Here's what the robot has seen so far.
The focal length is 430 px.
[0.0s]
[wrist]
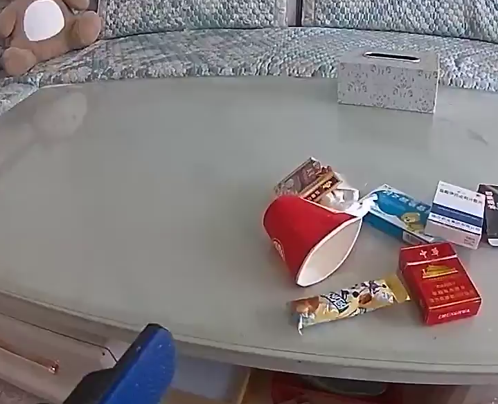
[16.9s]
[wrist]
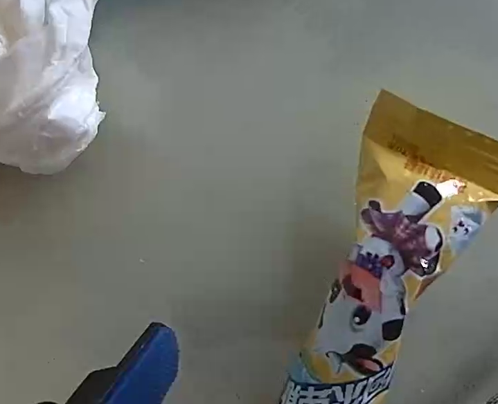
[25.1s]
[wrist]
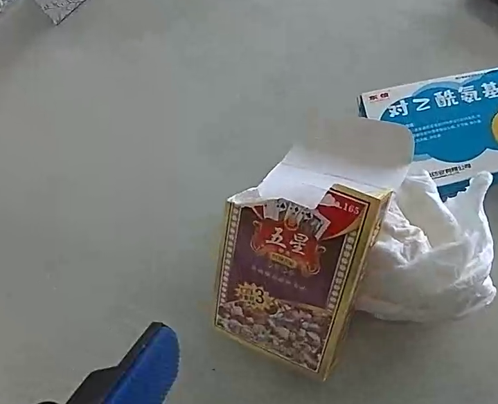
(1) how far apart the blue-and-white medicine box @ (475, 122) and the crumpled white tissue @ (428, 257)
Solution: 8.0 cm
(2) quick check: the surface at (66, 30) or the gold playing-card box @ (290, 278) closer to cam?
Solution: the gold playing-card box @ (290, 278)
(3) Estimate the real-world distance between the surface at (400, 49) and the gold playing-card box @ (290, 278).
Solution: 16.1 cm
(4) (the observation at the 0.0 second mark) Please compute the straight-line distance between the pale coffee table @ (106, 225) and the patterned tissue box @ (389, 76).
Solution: 53.8 cm
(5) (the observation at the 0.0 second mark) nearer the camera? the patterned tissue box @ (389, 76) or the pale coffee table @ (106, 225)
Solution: the pale coffee table
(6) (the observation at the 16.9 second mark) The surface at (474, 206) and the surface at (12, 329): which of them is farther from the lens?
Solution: the surface at (12, 329)
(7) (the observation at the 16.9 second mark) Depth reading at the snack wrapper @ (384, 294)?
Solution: 8.6 cm
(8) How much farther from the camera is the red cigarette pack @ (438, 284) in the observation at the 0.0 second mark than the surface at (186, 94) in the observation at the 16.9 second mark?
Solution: 24.3 cm
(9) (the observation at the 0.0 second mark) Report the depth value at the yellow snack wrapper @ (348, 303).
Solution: 37.3 cm
